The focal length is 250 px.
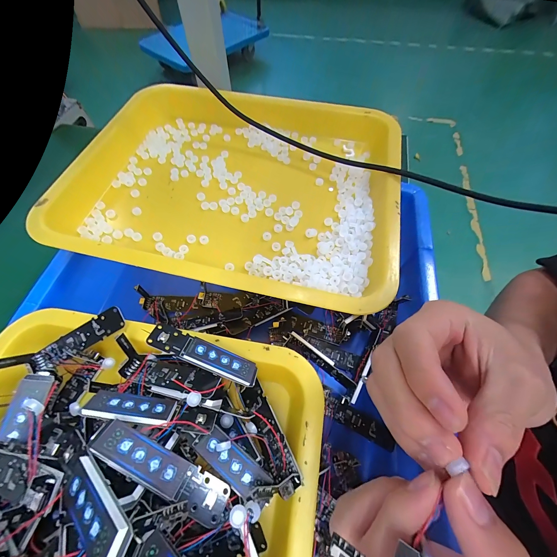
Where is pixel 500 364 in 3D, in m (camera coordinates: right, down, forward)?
(0.112, 0.043, 0.128)

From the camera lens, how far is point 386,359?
131 millimetres

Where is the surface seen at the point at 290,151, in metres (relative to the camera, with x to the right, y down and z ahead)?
(0.015, -0.154, 0.308)

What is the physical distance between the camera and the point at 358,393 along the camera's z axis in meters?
0.236

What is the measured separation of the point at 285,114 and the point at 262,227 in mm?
157

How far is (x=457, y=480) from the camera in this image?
98 mm

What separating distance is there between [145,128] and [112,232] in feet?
0.523

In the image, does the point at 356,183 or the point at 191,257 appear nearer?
the point at 191,257

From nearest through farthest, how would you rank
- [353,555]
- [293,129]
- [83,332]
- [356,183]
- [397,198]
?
[353,555]
[83,332]
[397,198]
[356,183]
[293,129]

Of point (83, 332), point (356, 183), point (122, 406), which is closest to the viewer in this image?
point (122, 406)

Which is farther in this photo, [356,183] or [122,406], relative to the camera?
[356,183]

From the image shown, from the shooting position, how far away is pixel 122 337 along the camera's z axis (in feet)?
0.610

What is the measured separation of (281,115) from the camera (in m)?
0.313

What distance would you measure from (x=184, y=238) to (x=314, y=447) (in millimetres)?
209

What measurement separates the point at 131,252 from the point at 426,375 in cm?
22.3

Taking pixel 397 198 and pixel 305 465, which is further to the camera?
pixel 397 198

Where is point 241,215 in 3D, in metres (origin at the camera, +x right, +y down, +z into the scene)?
(-0.038, -0.066, 0.266)

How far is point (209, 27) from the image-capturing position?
31.3cm

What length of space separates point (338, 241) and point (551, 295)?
20.9cm

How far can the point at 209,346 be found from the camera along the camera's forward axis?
7.19 inches

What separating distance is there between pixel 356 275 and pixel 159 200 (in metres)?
0.222

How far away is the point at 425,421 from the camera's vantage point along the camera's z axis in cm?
10.8

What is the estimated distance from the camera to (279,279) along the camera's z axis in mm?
235
